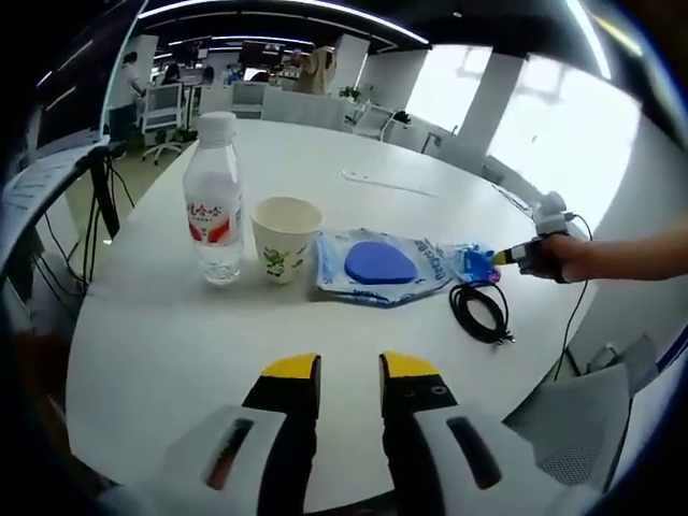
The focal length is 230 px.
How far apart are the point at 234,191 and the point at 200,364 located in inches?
6.27

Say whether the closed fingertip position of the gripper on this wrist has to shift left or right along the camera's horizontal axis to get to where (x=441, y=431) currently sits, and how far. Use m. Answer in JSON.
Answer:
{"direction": "right", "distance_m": 0.031}

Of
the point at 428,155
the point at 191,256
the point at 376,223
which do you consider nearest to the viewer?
the point at 191,256

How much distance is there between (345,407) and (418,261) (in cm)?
24.7

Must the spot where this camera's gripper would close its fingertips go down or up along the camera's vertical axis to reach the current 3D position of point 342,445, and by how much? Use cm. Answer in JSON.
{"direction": "down", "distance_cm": 11.0}

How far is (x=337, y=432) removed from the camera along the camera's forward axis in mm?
152

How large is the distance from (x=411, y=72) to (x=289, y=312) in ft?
17.558

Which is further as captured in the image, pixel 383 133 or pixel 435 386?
pixel 383 133

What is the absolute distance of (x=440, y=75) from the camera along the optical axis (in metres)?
2.899

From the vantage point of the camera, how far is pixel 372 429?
161 mm

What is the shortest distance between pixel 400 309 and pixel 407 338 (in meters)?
0.043

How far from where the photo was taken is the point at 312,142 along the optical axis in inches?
28.75

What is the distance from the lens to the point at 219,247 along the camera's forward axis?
0.190 m

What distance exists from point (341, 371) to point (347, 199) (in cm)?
34.7

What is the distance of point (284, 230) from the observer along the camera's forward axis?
0.822ft

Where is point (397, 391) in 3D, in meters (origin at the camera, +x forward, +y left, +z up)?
(0.078, -0.019, -0.054)

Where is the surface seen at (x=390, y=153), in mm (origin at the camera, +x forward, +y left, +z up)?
(926, -177, 460)

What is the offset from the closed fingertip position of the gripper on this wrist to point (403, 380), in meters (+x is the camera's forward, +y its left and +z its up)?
(-0.037, -0.026, -0.003)

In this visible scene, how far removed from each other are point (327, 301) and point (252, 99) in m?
2.684

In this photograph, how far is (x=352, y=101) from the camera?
279.5 centimetres

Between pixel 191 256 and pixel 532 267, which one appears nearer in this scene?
pixel 191 256

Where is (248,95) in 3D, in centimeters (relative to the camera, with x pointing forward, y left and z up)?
(187.0, 113.6, 180.3)

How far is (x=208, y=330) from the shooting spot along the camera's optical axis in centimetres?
18.5

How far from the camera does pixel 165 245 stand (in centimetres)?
23.4

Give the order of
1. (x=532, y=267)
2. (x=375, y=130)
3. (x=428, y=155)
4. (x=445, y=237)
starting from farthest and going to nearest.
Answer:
(x=428, y=155), (x=375, y=130), (x=445, y=237), (x=532, y=267)

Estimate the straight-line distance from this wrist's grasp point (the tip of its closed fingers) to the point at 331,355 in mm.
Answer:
99

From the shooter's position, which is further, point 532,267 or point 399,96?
point 399,96
